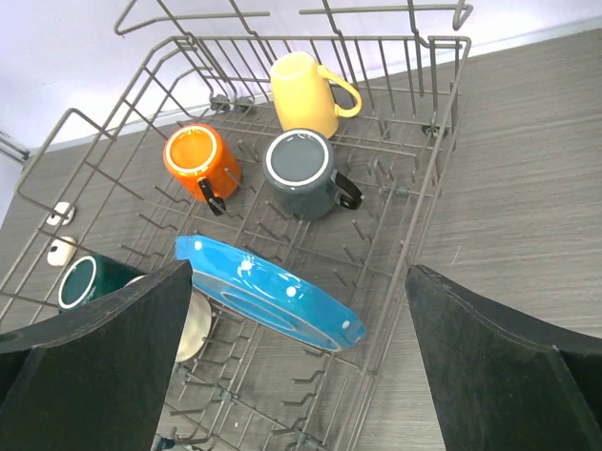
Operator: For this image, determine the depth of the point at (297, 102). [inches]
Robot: Approximately 18.5 in.
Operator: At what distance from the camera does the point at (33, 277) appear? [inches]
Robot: Roughly 26.5 in.
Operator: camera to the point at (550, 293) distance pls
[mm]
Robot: About 400 mm from the camera.
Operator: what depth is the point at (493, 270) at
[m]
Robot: 0.428 m or so.
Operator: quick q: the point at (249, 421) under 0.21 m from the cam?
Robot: no
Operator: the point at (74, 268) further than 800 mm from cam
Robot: no
